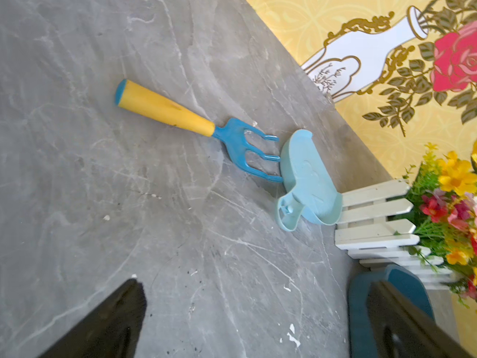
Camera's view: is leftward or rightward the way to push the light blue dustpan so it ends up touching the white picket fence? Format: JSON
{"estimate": "rightward"}
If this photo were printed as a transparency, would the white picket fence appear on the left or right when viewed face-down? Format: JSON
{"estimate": "left"}
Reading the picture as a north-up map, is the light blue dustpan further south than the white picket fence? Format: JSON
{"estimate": "no"}
